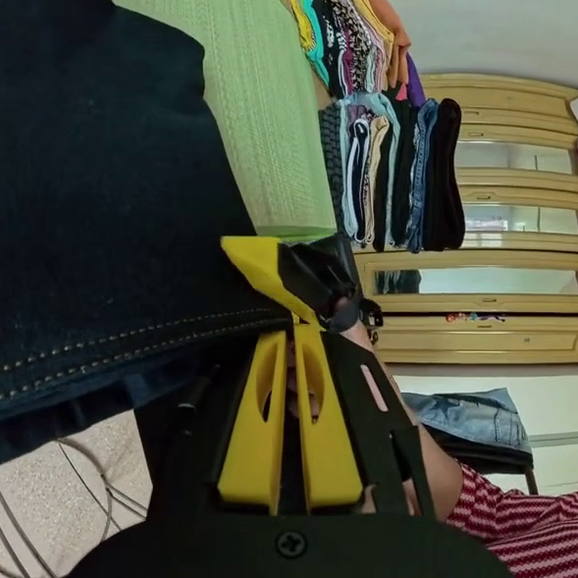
### Range to pixel column 366, row 233? Measure in centimeters. Format: JSON
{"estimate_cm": 72}

### Checking: how far is pixel column 526, row 289 from my camera right now? Measure in centimeters. Format: JSON
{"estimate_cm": 120}

### Which sits in front relative to the camera, pixel column 235, row 501 or pixel column 509, row 368? Format: JSON
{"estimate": "pixel column 235, row 501"}

### Tell me the distance from the camera to pixel column 340, row 494. Measure in centimeters. Format: JSON
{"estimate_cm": 5}

